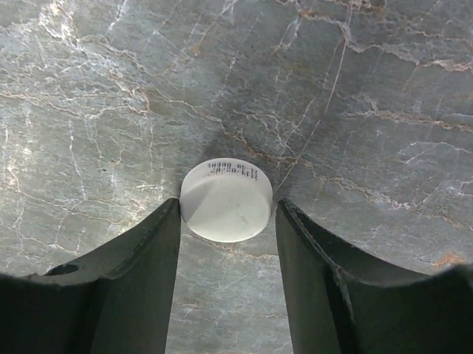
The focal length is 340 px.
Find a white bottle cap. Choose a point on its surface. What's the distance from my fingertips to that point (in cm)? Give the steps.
Where the fingertips would meet: pixel (228, 204), depth ~ 15.0 cm
White bottle cap: pixel (226, 200), depth ~ 13.8 cm
Forward = object depth - fingertip depth = 13.8 - 15.0 = -1.2 cm
Right of the fingertips ~ 0.0 cm
Down from the fingertips ~ -0.3 cm
Distance = sqrt(forward**2 + right**2 + down**2) = sqrt((-1.2)**2 + 0.0**2 + (-0.3)**2) = 1.2 cm
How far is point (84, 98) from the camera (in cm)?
12.6
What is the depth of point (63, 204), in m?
0.160
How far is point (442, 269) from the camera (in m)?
0.178
